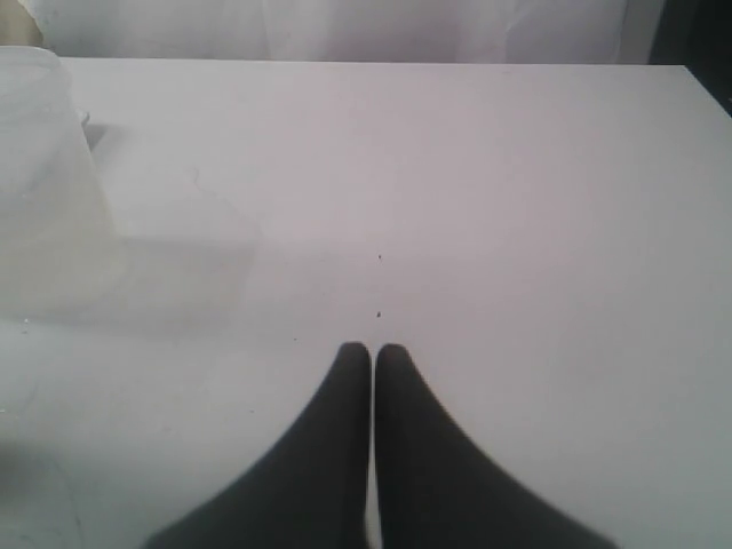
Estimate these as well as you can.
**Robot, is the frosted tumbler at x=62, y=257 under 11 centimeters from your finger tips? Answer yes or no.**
no

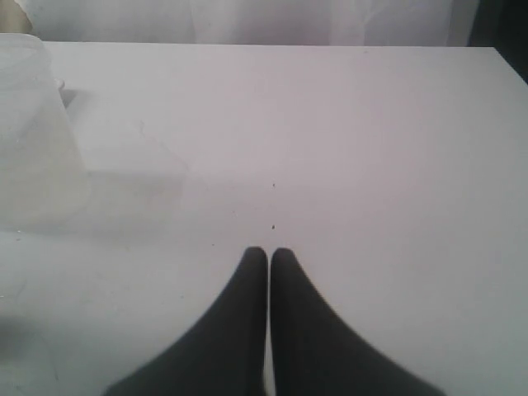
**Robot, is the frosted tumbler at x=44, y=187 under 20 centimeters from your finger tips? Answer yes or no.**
no

